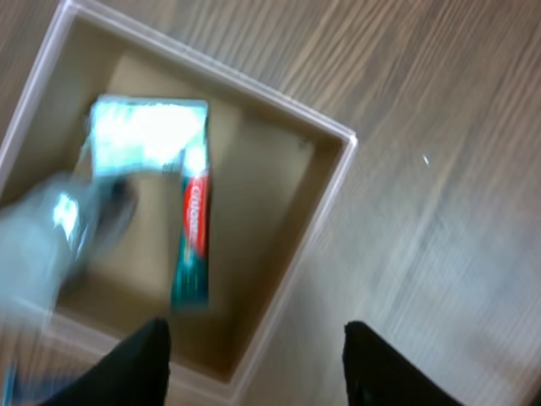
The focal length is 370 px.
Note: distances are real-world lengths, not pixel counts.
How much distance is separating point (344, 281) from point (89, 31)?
0.28 m

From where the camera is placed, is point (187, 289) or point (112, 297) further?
point (187, 289)

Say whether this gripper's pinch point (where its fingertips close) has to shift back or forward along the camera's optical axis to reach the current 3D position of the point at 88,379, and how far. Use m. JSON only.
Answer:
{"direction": "back", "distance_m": 0.033}

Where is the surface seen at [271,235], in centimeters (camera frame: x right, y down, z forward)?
(0.0, 2.9, 32.8)

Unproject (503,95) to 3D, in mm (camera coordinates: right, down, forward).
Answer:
(208, -96, 332)

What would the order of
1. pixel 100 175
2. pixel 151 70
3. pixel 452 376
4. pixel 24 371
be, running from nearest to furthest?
1. pixel 100 175
2. pixel 151 70
3. pixel 24 371
4. pixel 452 376

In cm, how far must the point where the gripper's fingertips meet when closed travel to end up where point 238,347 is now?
19.0

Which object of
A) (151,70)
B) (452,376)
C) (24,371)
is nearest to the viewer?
(151,70)

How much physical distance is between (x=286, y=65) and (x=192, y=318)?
235mm

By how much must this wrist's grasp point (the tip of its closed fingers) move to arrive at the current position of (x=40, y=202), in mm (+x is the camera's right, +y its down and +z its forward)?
(-129, -34, 110)

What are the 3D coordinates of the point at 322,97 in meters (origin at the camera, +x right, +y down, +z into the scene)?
(0.045, -0.091, 0.318)

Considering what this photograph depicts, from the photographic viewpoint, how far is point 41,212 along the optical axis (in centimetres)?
20.0

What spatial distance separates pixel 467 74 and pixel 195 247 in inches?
11.05

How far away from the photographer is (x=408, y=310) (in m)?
0.35

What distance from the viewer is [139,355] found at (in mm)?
71

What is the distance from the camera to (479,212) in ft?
1.12

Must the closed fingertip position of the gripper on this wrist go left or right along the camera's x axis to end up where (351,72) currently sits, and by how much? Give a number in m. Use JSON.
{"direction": "right", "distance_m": 0.073}

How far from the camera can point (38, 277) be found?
19.2 cm

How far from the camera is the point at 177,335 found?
281 millimetres

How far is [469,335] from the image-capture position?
0.36 meters

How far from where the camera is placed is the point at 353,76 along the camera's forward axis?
318 mm

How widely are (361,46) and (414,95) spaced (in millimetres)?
63

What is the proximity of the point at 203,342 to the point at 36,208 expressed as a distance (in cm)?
16.3

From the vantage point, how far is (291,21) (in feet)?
1.01

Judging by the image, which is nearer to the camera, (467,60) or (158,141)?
(158,141)

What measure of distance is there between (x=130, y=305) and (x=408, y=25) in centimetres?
33.2
